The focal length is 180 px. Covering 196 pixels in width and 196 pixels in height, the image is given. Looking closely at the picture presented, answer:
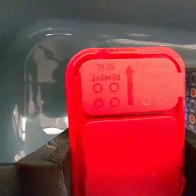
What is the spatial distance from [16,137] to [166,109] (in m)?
0.142

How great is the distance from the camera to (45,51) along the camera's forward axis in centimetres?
15.6

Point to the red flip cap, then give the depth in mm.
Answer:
[124,87], 68 mm

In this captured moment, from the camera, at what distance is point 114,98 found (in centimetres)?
6.8

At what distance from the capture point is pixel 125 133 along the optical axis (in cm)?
6.9

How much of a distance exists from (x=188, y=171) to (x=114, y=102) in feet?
0.140

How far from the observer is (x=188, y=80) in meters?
0.151

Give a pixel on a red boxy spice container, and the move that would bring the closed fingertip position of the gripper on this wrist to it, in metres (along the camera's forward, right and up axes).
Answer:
(127,136), offset (-0.040, -0.006, 0.002)

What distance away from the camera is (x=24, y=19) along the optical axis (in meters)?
0.143

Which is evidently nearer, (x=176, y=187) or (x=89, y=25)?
(x=176, y=187)

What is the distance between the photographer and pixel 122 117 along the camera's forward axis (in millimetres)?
69

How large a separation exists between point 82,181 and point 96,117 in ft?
0.085

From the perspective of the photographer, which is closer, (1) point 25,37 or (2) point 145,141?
(2) point 145,141

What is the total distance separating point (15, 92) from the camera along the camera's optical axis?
15.7cm

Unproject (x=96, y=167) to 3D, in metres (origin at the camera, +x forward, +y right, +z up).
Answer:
(0.069, -0.001, -0.027)

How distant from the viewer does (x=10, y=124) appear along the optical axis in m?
0.159

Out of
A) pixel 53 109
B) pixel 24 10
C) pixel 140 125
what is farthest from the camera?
pixel 53 109

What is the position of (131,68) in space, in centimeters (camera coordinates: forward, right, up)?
(6.9, 1.3, 1.2)

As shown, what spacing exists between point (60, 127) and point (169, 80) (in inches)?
4.83
